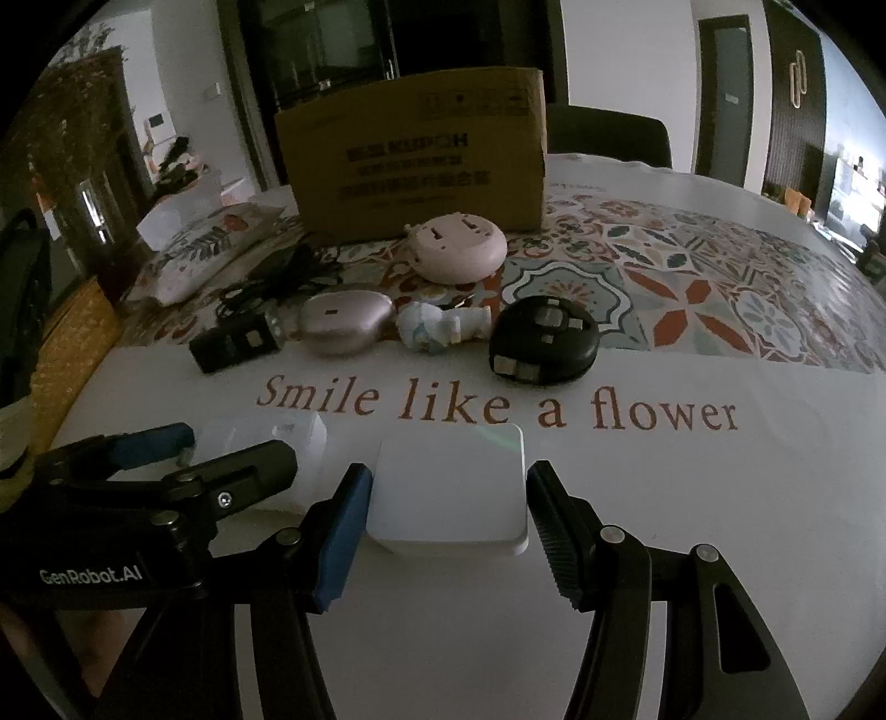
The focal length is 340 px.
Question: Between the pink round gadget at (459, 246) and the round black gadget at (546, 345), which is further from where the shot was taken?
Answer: The pink round gadget, by depth.

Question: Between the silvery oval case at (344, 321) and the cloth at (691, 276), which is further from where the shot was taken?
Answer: The cloth, by depth.

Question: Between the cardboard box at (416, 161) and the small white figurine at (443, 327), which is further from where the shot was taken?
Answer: The cardboard box, by depth.

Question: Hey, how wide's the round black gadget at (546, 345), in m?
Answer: Approximately 0.05 m.

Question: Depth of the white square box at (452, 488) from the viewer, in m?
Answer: The camera is 0.11 m from the white square box at (452, 488).

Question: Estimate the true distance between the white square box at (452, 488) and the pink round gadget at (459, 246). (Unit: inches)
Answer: About 6 in.

